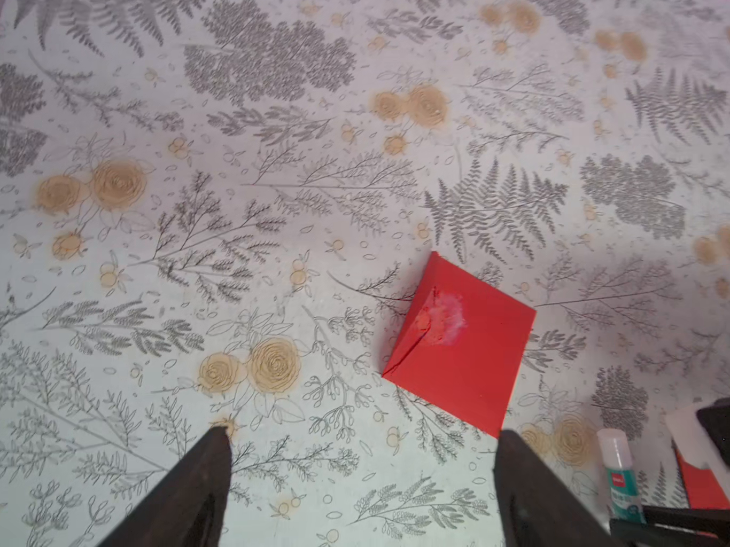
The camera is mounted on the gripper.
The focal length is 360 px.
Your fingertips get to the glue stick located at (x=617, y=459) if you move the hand 19.7 cm right, 18.9 cm down and 11.9 cm forward.
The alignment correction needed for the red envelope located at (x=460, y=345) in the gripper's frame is 7.2 cm right and 11.5 cm down.
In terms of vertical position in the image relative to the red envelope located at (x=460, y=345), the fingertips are further down.
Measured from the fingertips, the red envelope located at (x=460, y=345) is 20.9 cm away.
